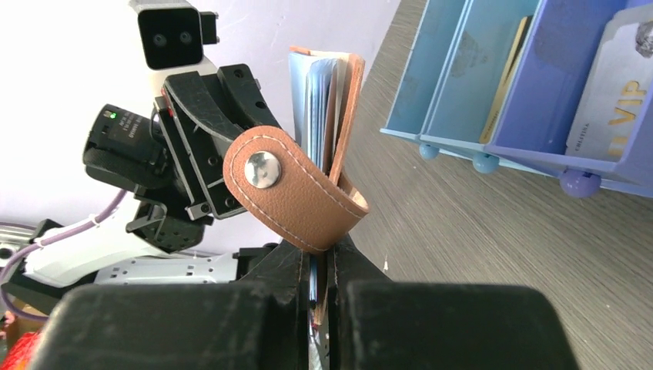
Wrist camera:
the spot at (x=611, y=347) depth estimate ... 19.1 cm
the spot at (x=256, y=156) camera range ... 8.0 cm
distance from camera to the spot at (x=324, y=66) ... 8.6 cm
point-to-point distance the spot at (x=565, y=247)–the spot at (x=97, y=89) ... 72.3 cm
